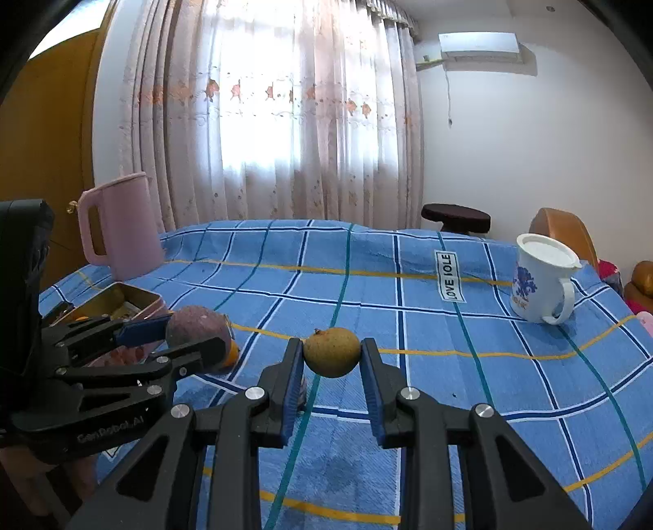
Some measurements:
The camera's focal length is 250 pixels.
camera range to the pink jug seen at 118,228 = 37 centimeters
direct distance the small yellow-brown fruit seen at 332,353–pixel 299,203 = 143 centimeters
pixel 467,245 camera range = 35 centimeters
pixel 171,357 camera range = 11 centimeters
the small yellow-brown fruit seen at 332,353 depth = 11 centimeters
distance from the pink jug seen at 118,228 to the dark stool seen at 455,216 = 197 centimeters
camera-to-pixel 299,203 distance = 144 centimeters
